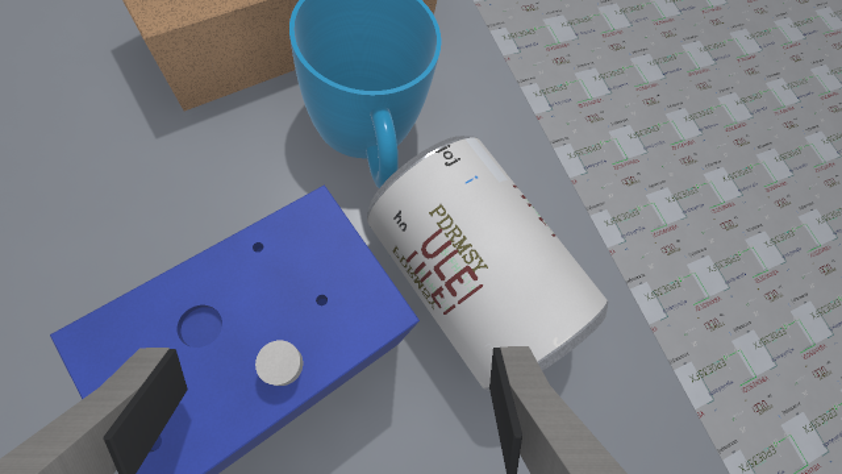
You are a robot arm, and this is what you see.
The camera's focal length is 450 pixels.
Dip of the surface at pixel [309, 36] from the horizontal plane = 88°
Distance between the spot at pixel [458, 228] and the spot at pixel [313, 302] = 7.0cm
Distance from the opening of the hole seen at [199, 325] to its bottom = 0.4cm
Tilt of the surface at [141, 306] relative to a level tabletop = 0°
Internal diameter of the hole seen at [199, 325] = 1.5cm
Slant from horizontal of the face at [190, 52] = 90°
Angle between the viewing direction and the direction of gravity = 22°
